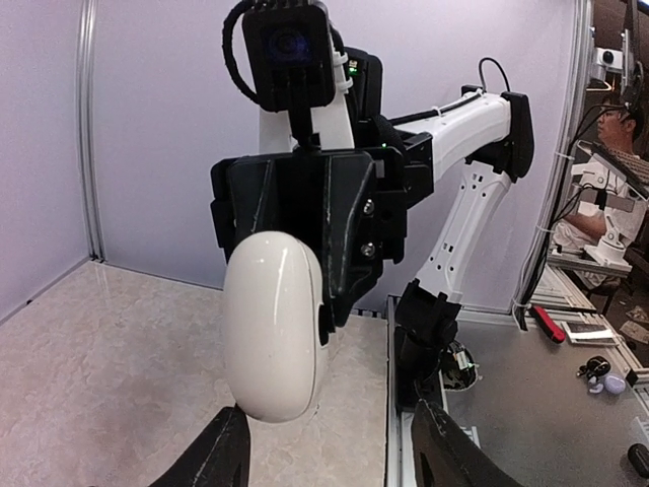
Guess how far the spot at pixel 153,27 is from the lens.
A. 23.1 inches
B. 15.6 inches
A
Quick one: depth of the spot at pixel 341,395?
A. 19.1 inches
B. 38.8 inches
A
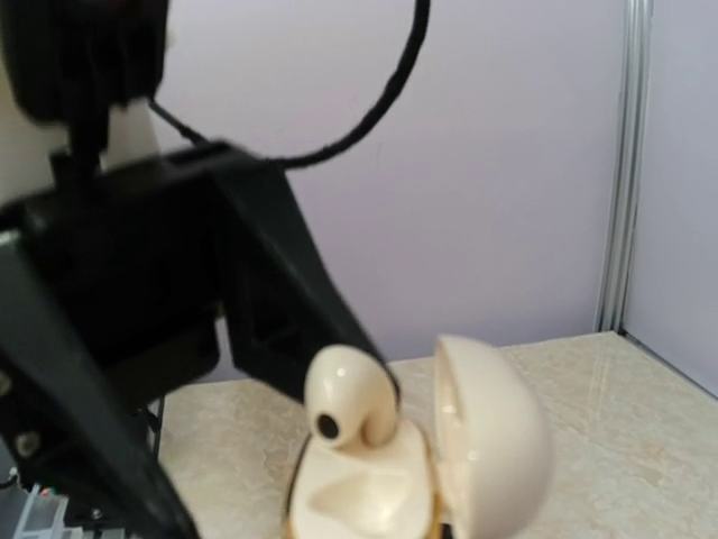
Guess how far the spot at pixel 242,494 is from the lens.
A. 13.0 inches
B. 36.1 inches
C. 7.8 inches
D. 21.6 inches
D
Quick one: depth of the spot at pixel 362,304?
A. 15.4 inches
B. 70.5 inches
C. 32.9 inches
C
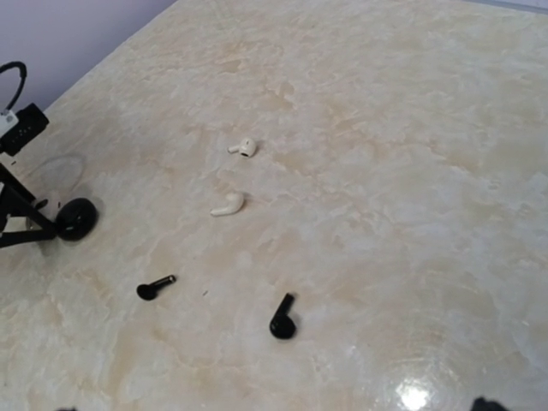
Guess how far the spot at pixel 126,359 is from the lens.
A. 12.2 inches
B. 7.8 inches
A
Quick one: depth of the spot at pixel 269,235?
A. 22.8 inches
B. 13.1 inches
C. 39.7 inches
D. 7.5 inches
B
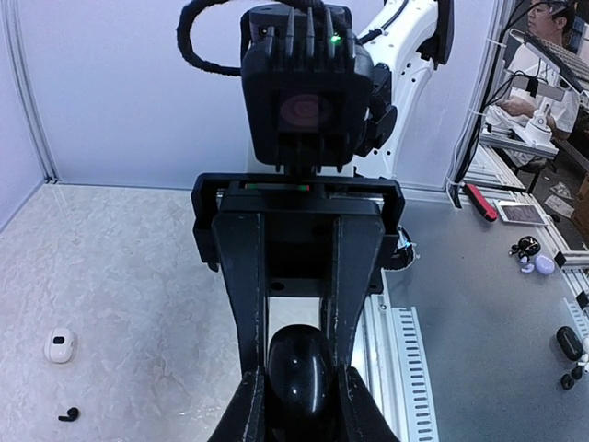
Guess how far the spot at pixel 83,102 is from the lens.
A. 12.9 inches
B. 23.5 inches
B
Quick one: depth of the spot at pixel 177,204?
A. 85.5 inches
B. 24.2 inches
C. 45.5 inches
B
